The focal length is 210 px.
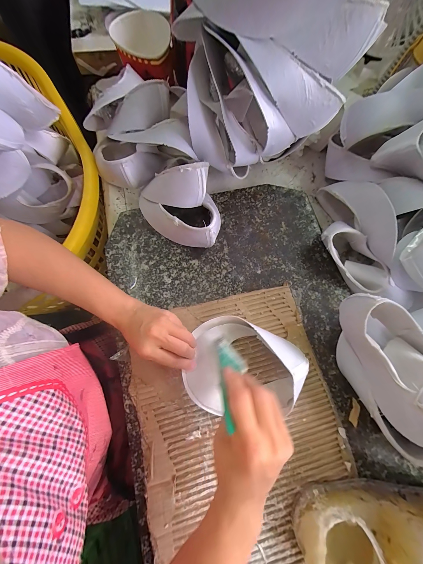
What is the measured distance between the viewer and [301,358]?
0.895ft

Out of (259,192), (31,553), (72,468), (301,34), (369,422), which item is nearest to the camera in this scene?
(31,553)

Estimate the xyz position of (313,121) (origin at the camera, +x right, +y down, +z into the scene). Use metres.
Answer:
(0.139, -0.219, 0.285)

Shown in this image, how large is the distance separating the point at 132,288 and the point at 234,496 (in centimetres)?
27.7

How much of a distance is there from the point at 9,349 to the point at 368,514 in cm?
41.4

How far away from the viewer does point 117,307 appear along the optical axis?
287 mm

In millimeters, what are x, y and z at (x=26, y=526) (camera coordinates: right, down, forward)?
(-129, 170, 145)

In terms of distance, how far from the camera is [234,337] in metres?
0.31

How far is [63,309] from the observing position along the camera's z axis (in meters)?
0.53

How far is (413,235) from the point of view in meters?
0.33

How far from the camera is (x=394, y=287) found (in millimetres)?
333

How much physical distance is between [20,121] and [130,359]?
1.316ft

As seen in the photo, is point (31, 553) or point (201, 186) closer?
point (31, 553)

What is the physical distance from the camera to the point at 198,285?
344 millimetres

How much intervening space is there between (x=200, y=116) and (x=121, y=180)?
0.18m

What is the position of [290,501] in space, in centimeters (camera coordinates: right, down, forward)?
(10.0, 27.9, 26.5)

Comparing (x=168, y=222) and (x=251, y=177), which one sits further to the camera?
(x=251, y=177)

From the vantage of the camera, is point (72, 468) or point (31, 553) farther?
point (72, 468)

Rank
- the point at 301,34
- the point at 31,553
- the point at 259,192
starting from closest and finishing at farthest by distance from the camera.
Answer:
the point at 31,553 → the point at 301,34 → the point at 259,192

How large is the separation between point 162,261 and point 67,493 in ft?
0.92

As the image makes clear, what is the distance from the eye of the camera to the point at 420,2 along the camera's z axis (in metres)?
0.41

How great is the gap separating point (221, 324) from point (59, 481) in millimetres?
224

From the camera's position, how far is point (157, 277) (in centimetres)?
34.5
